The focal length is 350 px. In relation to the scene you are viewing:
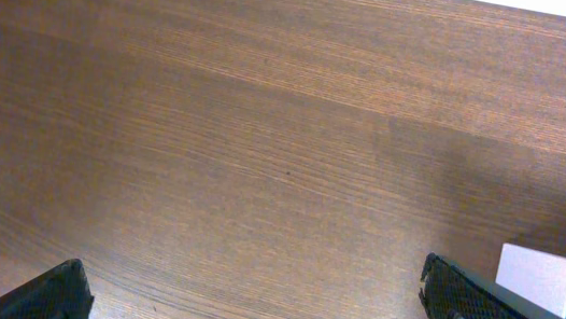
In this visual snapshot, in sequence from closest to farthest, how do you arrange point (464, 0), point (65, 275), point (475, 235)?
point (65, 275)
point (475, 235)
point (464, 0)

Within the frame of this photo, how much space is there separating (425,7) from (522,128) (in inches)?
6.66

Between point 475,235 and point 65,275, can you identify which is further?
point 475,235

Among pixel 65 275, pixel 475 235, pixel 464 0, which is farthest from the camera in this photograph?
pixel 464 0

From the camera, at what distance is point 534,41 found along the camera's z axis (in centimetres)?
39.3

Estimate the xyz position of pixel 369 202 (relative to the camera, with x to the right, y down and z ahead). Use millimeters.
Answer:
(93, 46, 385)

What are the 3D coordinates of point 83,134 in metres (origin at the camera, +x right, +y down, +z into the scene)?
(-0.244, -0.031, 0.410)

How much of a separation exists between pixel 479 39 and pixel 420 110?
0.10 meters

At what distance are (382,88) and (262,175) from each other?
16.6 cm

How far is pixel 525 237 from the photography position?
374 mm

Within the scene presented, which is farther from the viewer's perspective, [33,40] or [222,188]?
[33,40]

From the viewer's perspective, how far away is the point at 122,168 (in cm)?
40.3

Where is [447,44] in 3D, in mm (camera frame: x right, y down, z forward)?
(182, -128, 398)

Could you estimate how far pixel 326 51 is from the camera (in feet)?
1.33

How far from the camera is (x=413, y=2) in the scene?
0.40 m

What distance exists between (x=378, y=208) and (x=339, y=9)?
0.23 metres

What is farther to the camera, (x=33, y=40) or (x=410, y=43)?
(x=33, y=40)

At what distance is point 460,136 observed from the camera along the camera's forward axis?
38.7cm

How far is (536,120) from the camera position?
38.5cm

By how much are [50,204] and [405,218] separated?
41.2 centimetres

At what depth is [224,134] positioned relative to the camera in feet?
1.31

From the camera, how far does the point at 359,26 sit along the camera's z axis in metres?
0.41

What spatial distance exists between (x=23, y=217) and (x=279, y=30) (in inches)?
15.09
